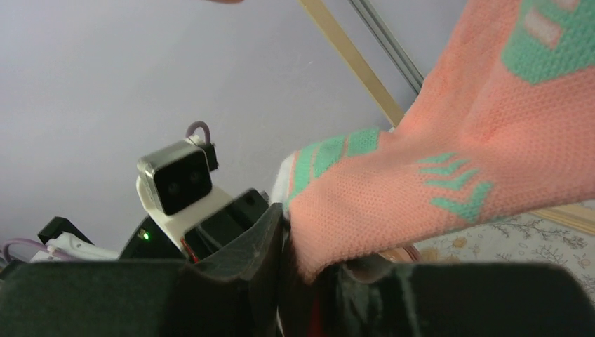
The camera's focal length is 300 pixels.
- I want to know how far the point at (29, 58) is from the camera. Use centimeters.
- Around 61.3 centimeters
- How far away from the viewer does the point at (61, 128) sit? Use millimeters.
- Around 658 millimeters
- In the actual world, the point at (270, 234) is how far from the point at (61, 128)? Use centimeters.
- Around 76.8 centimeters
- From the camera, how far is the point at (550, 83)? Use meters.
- Around 0.095 meters
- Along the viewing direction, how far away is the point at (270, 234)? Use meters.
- Around 0.099 meters
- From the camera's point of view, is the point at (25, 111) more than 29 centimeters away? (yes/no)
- Yes
